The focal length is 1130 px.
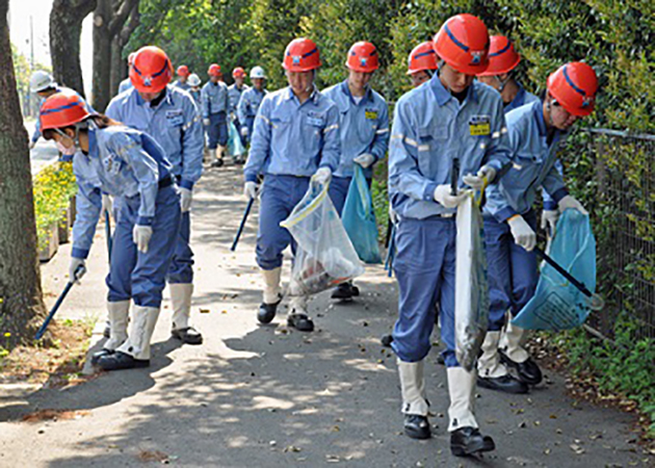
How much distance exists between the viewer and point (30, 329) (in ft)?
27.7

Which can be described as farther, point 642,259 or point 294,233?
point 294,233

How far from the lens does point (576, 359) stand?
25.0 feet

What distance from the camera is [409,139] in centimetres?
589

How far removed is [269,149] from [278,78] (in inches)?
742

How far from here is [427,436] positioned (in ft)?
20.1

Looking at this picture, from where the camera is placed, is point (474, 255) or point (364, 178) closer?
point (474, 255)

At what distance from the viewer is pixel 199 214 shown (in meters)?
16.8

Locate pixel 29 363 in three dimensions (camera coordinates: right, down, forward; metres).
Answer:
(-2.11, 0.92, 8.01)

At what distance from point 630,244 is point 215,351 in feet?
10.2

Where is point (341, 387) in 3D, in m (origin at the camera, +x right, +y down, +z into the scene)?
(0.09, 1.00, 7.32)

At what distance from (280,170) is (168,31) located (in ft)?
115

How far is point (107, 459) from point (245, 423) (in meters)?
0.95

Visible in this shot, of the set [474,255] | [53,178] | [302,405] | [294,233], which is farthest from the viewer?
[53,178]

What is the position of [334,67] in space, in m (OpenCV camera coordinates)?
(0.12, -2.87, 19.42)

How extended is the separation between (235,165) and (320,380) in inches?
753

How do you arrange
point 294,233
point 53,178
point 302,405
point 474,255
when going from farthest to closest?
point 53,178 → point 294,233 → point 302,405 → point 474,255

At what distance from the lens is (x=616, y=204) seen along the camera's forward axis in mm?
7477

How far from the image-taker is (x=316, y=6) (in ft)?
71.6

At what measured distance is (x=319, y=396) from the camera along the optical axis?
7086 millimetres

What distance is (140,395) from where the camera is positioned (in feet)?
23.3

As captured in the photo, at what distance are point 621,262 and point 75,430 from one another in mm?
3638

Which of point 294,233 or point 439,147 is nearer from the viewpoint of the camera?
point 439,147
